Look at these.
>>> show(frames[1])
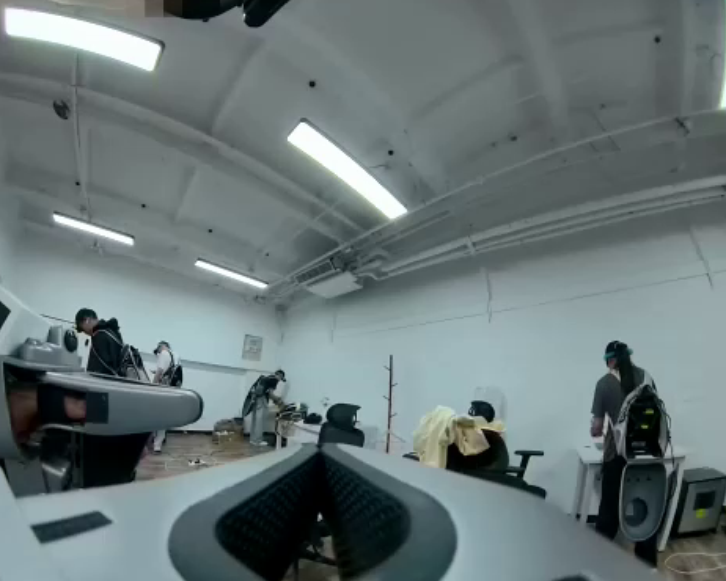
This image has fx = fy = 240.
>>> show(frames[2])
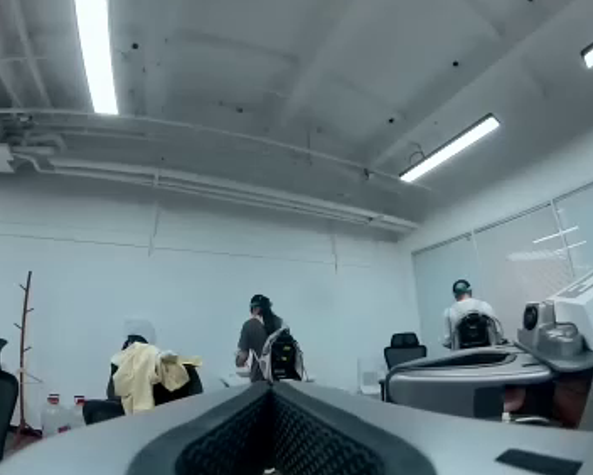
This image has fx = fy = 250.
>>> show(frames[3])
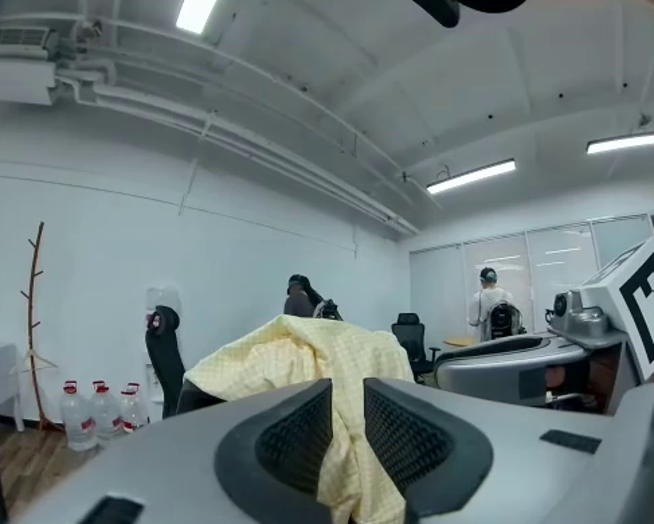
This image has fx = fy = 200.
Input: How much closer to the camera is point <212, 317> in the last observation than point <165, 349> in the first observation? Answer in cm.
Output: 74
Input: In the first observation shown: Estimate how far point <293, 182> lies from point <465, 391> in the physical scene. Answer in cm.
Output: 298
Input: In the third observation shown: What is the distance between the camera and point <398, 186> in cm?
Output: 352
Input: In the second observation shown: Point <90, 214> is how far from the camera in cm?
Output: 227
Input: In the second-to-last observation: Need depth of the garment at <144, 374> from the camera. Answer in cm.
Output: 57
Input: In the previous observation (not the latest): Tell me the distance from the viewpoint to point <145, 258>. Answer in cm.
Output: 241
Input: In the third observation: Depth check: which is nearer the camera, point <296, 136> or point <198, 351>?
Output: point <198, 351>
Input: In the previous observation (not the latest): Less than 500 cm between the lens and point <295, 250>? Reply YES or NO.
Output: YES.
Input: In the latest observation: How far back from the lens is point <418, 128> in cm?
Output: 250
